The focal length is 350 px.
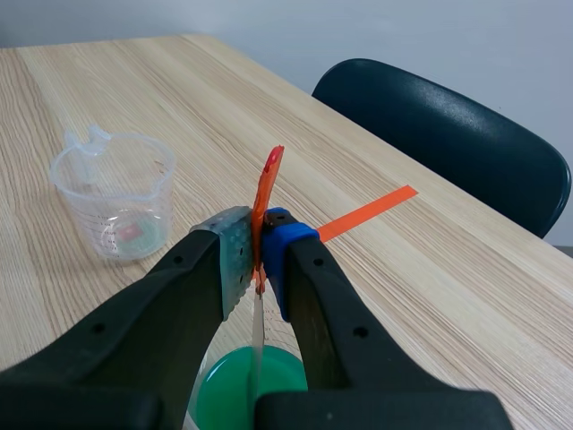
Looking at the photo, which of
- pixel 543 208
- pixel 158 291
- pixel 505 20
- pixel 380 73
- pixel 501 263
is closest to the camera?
pixel 158 291

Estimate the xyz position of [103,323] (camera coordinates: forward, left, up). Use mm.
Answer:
(65, 35, -21)

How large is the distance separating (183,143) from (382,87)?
0.338 m

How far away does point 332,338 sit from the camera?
0.212 ft

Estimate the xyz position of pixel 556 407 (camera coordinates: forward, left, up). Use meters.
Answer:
(0.265, -0.202, -0.149)

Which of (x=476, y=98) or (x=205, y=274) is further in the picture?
(x=476, y=98)

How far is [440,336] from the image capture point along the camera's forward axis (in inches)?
11.77

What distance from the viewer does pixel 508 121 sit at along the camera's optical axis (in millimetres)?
481

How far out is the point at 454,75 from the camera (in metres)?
0.894

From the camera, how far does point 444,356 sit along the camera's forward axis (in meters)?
0.285

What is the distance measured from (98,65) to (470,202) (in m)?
0.653

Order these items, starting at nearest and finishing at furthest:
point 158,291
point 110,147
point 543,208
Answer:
point 158,291 < point 110,147 < point 543,208

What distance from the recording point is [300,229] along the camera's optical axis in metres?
0.106

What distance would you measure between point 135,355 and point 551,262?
451 millimetres

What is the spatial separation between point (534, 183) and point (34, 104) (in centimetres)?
69.4

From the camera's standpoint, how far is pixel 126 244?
301 millimetres

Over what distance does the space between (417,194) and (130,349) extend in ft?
1.418

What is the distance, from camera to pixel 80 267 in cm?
30.9

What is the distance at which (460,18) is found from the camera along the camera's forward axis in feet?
2.645

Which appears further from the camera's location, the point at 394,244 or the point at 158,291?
the point at 394,244

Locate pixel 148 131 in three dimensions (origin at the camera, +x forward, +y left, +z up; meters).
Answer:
(0.484, 0.200, 0.114)

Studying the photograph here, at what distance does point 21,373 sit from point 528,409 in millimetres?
327

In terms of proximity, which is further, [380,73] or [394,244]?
[380,73]
